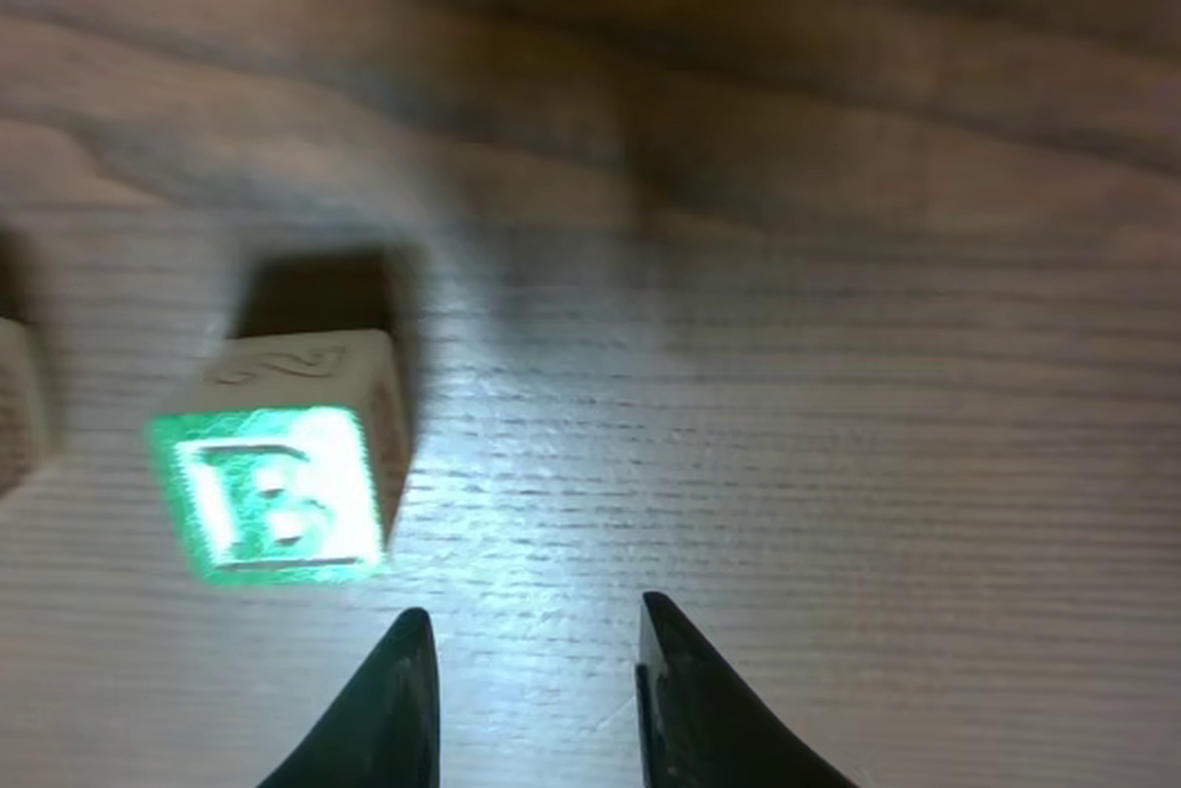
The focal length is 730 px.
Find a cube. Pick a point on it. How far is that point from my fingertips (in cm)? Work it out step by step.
Where the fingertips would meet: at (515, 664), depth ≈ 9.5 cm
Cube: at (280, 443), depth ≈ 10.0 cm
Forward = object depth - fingertip depth = 10.0 - 9.5 = 0.5 cm
Right of the fingertips ≈ -3.3 cm
Down from the fingertips ≈ -2.9 cm
Straight-line distance = sqrt(forward^2 + right^2 + down^2) = sqrt(0.5^2 + (-3.3)^2 + (-2.9)^2) = 4.4 cm
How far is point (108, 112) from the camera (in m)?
0.111
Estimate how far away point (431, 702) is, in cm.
8.7
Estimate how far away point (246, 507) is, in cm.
10.5
